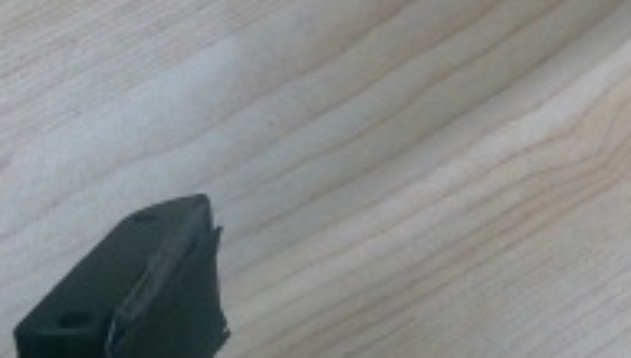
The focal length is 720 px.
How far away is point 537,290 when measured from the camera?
0.555 ft

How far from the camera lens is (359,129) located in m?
0.183

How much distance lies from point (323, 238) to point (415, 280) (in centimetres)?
2.5

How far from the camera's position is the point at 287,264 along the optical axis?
17.3 centimetres

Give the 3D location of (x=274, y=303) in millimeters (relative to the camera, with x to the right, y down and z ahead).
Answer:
(-9, 30, 171)

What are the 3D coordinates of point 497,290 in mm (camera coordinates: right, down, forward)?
(45, 27, 170)

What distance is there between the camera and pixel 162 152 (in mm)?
183

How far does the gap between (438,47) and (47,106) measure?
99mm

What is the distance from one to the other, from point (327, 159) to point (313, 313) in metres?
0.039

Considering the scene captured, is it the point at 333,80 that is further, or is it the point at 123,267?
the point at 333,80

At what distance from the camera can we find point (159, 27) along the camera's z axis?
193 millimetres

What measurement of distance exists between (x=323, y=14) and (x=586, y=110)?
0.073m

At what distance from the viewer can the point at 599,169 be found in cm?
17.8

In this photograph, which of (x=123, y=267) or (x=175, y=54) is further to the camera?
(x=175, y=54)

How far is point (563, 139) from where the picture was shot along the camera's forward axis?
18.1cm

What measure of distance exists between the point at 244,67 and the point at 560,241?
0.091 metres

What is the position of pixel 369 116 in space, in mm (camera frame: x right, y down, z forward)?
(14, -16, 184)

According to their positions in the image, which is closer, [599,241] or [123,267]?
[123,267]

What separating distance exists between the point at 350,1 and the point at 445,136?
1.74 inches

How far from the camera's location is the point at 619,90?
0.605ft

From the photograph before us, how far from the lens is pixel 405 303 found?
16.9cm
